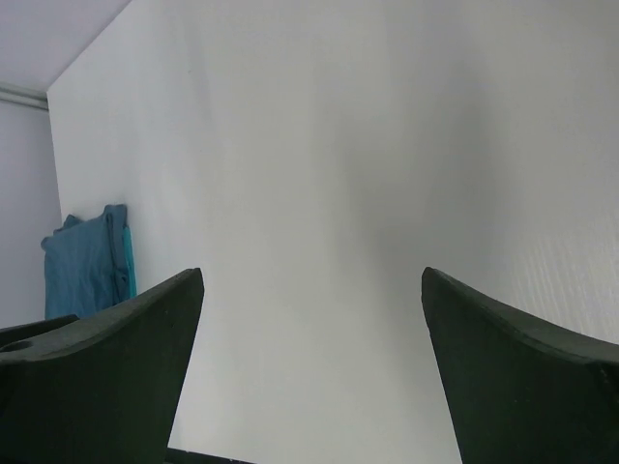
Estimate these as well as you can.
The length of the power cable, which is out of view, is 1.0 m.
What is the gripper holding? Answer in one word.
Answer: Nothing
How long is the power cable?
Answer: The power cable is 1.0 m long.
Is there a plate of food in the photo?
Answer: No, there isn't.
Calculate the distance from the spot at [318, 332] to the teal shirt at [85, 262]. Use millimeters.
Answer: 446 mm
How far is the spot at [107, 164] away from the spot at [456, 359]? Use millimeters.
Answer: 689 mm
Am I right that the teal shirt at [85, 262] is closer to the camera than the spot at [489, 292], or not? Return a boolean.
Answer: false
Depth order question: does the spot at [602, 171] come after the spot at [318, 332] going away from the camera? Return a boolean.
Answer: false
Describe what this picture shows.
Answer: Two dark gripper fingers are open over a mostly bare, pale surface, with some dark teal folded fabric at the left edge.
